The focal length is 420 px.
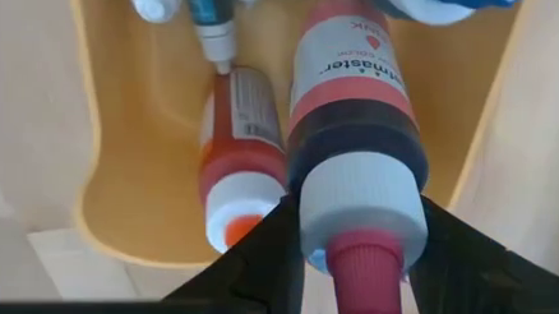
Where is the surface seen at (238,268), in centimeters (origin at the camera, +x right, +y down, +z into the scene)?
(-0.6, 1.8, 6.6)

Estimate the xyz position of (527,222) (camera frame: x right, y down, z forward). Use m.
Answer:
(0.185, 0.049, 0.295)

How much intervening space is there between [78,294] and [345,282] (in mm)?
263

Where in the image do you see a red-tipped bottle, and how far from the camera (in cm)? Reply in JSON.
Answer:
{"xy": [352, 135], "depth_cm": 8.9}

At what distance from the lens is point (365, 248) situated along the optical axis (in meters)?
0.075

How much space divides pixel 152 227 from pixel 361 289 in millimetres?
116

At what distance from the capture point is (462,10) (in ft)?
0.349

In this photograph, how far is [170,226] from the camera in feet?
0.564

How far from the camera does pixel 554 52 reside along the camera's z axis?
21.7 centimetres

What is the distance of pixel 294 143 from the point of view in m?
0.098

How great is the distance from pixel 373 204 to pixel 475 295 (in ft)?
0.076

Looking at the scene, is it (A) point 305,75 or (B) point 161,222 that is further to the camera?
(B) point 161,222

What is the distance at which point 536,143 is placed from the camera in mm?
253

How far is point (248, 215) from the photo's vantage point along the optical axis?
0.422 ft

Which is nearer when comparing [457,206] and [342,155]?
[342,155]

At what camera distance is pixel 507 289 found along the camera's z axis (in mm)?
59

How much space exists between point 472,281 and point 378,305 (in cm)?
1.6

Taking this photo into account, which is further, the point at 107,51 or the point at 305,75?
the point at 107,51
